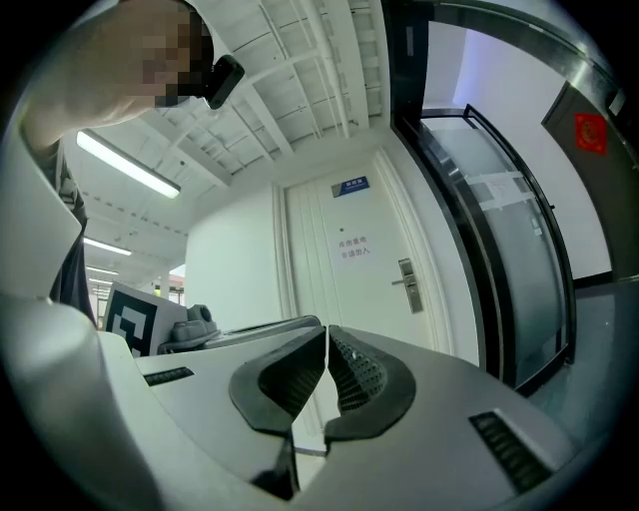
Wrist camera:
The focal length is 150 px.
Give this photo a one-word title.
Doorway
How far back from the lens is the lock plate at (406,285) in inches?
Estimated at 32.0 inches.
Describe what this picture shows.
A fisheye view past a pale gripper with dark ridged jaws shows a closed white door with signs on it, a black-framed glass panel to the right, and a white ceiling with exposed beams and pipes.
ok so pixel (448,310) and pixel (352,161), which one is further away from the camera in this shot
That's pixel (352,161).
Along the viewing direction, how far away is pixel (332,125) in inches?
Roughly 51.5 inches from the viewpoint.
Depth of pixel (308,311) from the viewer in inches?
I'd estimate 37.2 inches.
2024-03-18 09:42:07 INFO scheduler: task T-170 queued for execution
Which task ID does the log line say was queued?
The queued task is T-170.
